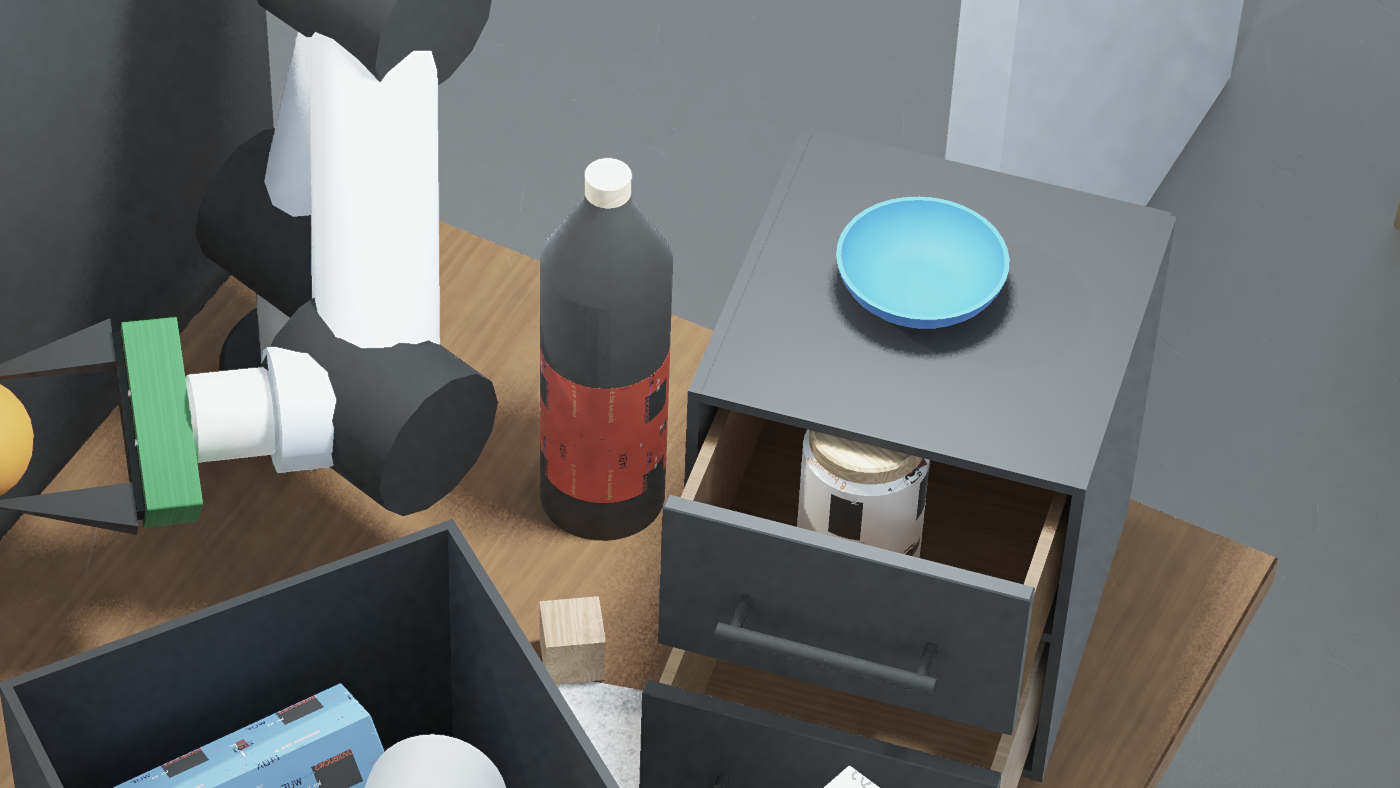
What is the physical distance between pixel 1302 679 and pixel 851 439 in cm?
118.9

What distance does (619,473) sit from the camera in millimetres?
2731

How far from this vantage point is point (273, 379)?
2.61 m

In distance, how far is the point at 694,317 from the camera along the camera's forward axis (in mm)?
3829

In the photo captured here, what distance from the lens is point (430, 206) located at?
2.63m

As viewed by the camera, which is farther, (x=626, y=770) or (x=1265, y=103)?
(x=1265, y=103)

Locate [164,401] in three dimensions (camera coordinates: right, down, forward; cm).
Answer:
(-34.8, 0.5, 260.1)

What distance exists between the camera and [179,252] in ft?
9.73

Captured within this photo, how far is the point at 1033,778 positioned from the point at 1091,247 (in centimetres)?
35.7

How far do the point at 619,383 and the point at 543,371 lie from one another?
0.06 m

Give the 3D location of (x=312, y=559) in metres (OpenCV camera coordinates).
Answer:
(-0.267, 0.114, 2.761)

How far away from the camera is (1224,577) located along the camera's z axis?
9.102 ft

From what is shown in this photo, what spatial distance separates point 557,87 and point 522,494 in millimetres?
1293

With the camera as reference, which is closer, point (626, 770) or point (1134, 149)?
point (626, 770)

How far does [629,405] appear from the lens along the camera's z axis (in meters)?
2.68

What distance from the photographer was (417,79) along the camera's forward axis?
262.3cm

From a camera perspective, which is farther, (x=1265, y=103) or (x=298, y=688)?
(x=1265, y=103)

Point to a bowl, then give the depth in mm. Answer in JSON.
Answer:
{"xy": [922, 261], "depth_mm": 2558}
